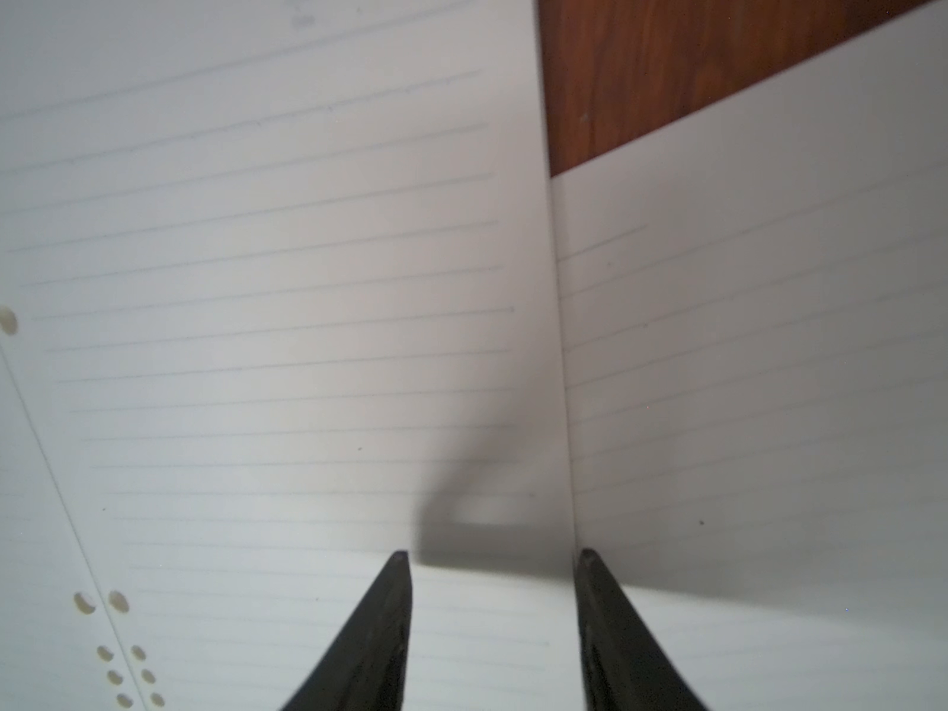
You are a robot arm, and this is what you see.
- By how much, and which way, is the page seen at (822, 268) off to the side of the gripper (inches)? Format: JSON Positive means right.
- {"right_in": 2.3}
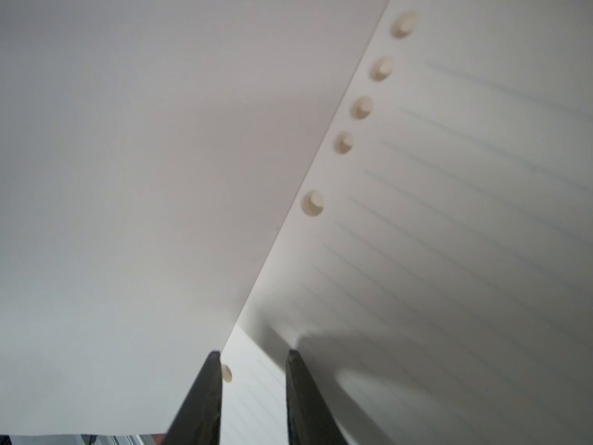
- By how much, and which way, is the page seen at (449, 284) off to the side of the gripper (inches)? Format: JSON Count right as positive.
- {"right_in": 1.8}
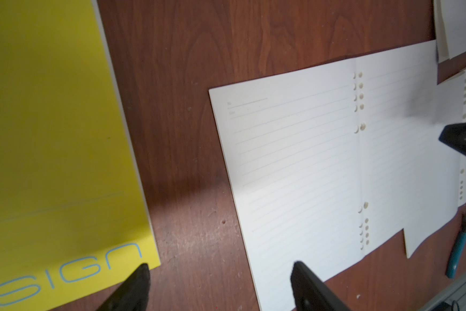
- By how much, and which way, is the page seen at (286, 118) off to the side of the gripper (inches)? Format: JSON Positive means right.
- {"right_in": 2.1}
